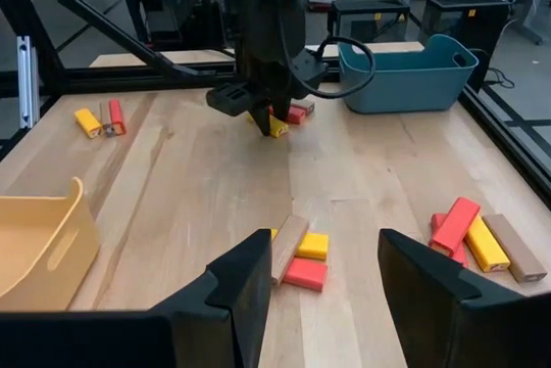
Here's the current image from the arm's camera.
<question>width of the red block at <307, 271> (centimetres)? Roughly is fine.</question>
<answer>About 4 centimeters.</answer>
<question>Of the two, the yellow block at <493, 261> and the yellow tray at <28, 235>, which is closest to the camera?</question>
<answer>The yellow block.</answer>
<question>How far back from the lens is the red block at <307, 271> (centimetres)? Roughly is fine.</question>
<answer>About 32 centimeters.</answer>
